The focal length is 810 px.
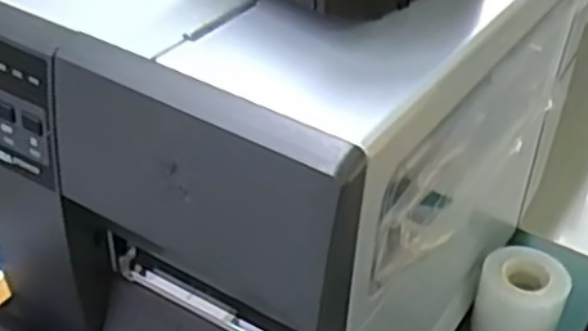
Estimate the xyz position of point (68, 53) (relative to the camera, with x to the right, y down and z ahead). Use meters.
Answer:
(-0.107, -0.053, 0.394)

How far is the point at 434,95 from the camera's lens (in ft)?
1.242

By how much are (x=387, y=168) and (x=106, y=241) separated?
0.195m

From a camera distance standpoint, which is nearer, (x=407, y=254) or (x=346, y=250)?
(x=346, y=250)

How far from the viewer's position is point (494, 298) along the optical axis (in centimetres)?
58.3

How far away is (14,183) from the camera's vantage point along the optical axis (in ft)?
1.619

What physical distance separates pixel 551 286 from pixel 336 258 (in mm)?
288

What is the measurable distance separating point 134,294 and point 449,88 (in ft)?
0.737

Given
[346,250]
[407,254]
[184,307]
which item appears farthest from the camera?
[184,307]

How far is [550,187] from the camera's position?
7.120ft

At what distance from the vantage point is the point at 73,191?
43.5 centimetres

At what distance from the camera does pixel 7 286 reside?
0.542m

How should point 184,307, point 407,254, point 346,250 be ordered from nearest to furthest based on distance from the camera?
point 346,250
point 407,254
point 184,307

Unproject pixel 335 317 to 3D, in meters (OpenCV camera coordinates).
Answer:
(0.019, 0.071, 0.373)

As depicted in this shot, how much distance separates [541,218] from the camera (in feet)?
6.850

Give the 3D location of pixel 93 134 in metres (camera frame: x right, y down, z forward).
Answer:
(-0.105, -0.016, 0.429)

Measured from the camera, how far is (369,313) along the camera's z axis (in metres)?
0.417

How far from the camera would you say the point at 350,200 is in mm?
332

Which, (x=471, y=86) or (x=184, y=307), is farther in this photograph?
(x=184, y=307)

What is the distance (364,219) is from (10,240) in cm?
27.1

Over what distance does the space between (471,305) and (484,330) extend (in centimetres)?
2.3

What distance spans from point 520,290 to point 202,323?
246mm
